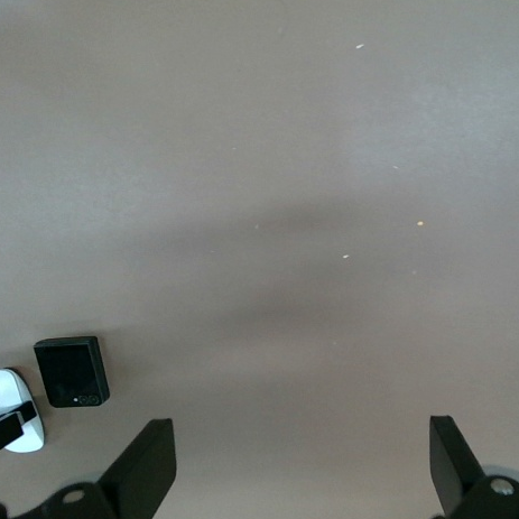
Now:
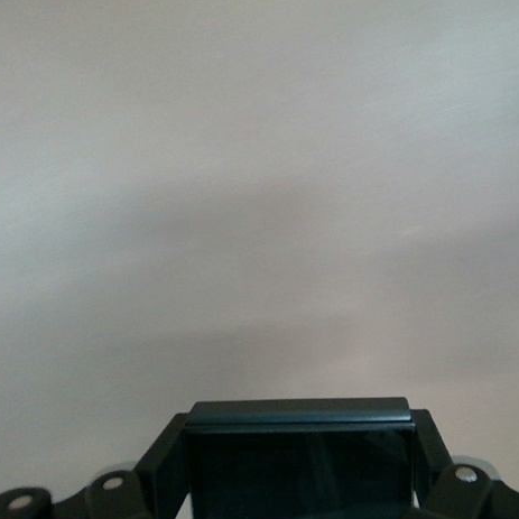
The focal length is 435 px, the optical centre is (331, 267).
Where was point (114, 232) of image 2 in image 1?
[89, 211]
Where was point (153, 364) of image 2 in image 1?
[104, 291]
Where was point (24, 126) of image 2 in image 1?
[47, 148]
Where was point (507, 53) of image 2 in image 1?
[314, 124]
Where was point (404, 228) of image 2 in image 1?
[251, 225]
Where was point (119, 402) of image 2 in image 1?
[84, 312]
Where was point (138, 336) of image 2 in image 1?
[97, 273]
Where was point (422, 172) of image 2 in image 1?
[262, 192]
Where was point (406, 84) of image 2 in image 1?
[252, 139]
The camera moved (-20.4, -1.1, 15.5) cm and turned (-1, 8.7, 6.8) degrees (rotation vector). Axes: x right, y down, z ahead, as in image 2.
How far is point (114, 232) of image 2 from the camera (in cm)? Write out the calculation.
Match in image 1: (89, 211)
Lens distortion: small
Corrected for the turn = (89, 211) rotated by (1, -8.7, -6.8) degrees = (-13, 233)
Shift in x = -13 - 114 = -127 px
Pixels from centre = -13 - 331 = -344 px
Depth = (focal length * move right - pixels from centre * move ahead) / shift = (435 * (-20.4) - (-344) * 15.5) / (-127) = (-8874 - (-5332)) / (-127) = -3542 / (-127) = 27.9 cm
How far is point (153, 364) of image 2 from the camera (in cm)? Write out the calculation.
Match in image 1: (104, 291)
Lens distortion: small
Corrected for the turn = (104, 291) rotated by (1, -8.7, -6.8) degrees = (17, 319)
Shift in x = 17 - 153 = -136 px
Pixels from centre = 17 - 331 = -314 px
Depth = (focal length * move right - pixels from centre * move ahead) / shift = (435 * (-20.4) - (-314) * 15.5) / (-136) = (-8874 - (-4867)) / (-136) = -4007 / (-136) = 29.5 cm
